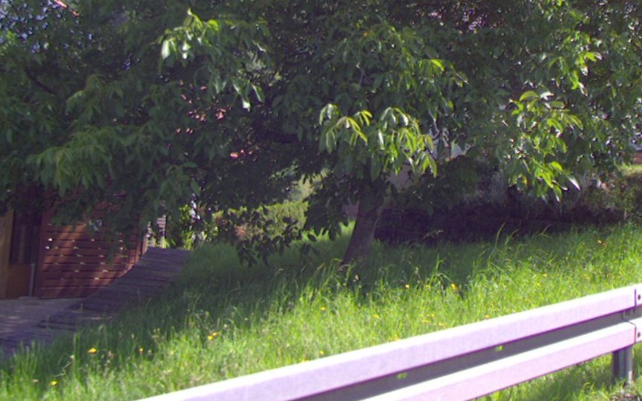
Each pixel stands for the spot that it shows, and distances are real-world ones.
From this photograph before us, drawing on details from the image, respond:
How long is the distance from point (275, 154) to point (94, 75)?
8.00 ft

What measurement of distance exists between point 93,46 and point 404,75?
4.61 metres

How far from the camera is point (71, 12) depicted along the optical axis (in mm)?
9141

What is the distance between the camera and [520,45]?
8243 millimetres

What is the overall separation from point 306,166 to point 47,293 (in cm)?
1160

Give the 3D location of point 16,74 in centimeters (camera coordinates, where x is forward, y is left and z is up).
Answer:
(853, 339, 135)

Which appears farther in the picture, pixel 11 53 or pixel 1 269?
pixel 1 269

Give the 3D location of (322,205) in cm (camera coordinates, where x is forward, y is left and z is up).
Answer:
(923, -1, -5)

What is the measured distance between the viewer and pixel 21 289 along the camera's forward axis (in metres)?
18.6

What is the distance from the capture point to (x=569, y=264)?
7908 millimetres

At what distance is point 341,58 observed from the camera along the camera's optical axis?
7172 millimetres

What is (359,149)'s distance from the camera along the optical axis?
22.4ft

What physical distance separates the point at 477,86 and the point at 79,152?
3.83m

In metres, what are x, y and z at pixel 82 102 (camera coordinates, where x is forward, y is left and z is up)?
(7.92, 2.45, 0.97)

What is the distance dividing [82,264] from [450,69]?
13.8 meters

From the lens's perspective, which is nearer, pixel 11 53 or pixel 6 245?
pixel 11 53

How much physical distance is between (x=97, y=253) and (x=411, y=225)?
7.95 m

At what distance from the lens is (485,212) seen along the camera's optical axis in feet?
55.1

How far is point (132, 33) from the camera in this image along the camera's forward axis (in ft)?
28.5

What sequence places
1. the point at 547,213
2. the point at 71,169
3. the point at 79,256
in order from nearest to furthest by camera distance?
the point at 71,169
the point at 547,213
the point at 79,256

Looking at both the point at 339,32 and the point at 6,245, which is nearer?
the point at 339,32

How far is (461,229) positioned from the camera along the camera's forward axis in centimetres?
1686

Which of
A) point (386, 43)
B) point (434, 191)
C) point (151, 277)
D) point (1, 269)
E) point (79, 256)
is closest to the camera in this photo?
point (386, 43)
